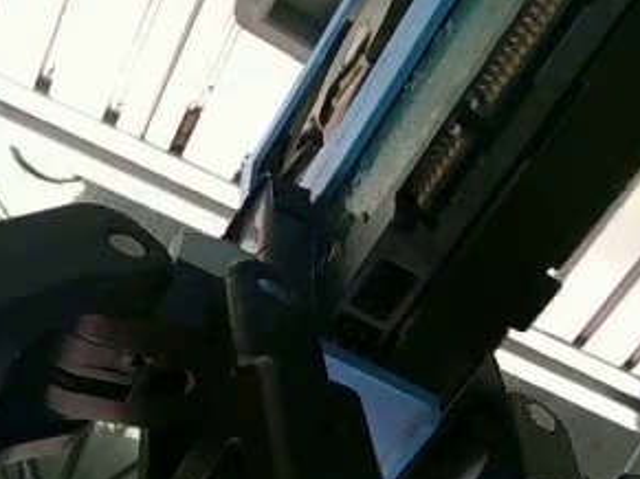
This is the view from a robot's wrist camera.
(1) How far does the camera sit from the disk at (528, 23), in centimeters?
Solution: Somewhere near 11.4 centimeters.
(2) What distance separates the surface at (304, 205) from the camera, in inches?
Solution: Somewhere near 6.1 inches.
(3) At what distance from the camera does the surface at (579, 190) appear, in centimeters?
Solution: Somewhere near 11.8 centimeters.
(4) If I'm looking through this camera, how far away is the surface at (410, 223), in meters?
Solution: Estimated at 0.122 meters.
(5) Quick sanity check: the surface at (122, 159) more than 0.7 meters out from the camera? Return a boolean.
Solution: False
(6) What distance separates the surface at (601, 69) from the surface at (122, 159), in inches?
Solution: About 16.7 inches apart.
